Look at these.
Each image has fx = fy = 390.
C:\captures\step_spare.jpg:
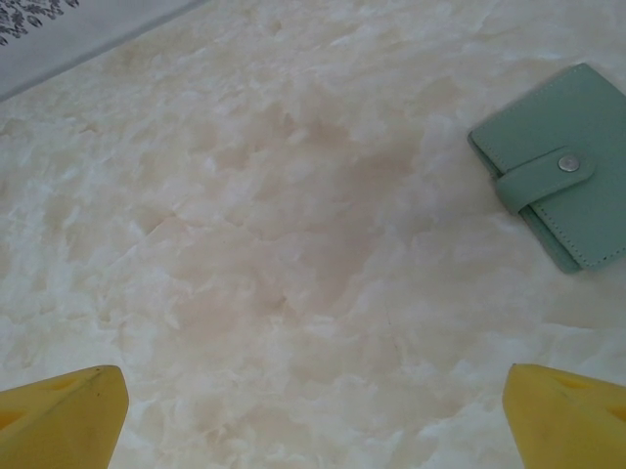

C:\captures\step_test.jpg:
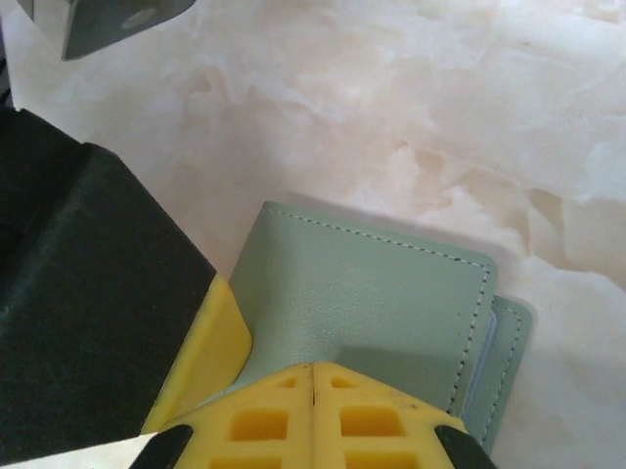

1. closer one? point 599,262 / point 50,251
Point 50,251
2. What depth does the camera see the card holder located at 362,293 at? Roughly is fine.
10cm
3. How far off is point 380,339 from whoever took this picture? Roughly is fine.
10cm
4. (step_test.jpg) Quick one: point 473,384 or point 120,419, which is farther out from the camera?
Point 473,384
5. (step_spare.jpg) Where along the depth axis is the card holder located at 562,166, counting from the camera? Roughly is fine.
20cm
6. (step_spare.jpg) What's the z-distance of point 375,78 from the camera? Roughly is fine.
29cm
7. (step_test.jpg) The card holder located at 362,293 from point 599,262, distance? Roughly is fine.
7cm
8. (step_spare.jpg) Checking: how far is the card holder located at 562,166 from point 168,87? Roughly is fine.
35cm
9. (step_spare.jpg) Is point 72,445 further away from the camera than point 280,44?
No
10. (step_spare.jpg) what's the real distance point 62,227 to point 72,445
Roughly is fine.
36cm
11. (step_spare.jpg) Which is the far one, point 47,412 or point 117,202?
Point 117,202
